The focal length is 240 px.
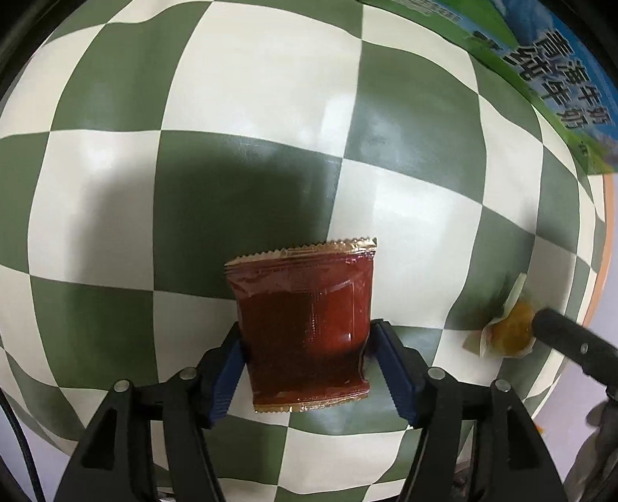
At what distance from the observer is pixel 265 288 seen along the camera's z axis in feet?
0.309

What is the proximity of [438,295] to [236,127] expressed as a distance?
13.0cm

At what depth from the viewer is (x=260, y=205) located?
0.101 meters

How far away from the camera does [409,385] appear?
6.9cm

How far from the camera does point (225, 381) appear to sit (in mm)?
76

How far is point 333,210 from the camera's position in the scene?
0.347 ft

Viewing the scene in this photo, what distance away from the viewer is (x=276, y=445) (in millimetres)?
117

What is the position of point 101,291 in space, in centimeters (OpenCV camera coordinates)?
(-10.8, 2.0, 9.1)

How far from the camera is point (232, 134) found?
0.301 ft

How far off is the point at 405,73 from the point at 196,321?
6.57 inches

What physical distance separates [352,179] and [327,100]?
0.128 feet

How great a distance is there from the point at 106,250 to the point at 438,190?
0.168m

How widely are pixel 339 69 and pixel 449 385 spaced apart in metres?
0.140

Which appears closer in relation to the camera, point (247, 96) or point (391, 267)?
point (247, 96)

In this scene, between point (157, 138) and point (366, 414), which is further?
point (366, 414)

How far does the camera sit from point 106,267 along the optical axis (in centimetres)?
8.9

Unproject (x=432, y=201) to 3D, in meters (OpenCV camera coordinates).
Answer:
(0.062, -0.025, 0.109)

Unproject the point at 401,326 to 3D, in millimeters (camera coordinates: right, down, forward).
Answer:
(49, 39, 118)

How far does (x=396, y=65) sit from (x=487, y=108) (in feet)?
0.231

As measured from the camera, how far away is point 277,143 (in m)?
0.096

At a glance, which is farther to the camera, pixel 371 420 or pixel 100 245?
pixel 371 420
